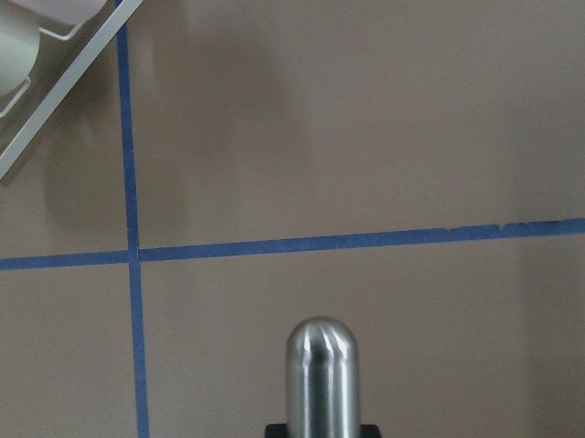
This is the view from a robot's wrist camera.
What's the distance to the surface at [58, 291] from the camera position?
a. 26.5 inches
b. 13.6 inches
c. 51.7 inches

b

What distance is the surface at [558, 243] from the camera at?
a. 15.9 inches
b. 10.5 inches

b

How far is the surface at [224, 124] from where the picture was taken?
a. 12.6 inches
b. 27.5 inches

a

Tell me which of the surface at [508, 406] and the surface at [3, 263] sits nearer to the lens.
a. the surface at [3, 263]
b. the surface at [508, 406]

b

